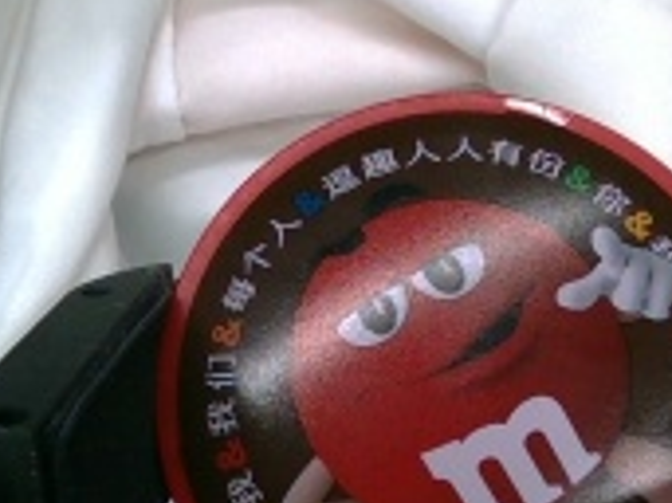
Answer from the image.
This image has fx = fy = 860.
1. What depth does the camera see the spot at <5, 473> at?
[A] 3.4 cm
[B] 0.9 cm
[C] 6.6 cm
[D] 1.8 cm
[C]
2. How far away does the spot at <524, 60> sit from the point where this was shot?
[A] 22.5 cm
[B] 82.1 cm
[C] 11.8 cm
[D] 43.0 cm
[A]
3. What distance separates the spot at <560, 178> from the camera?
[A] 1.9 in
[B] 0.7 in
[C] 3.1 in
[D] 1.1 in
[C]
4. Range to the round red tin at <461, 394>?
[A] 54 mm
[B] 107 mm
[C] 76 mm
[C]
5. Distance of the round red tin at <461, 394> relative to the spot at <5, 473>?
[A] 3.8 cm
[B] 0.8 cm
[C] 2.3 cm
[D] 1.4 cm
[A]
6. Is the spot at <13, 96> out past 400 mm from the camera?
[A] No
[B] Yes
[A]
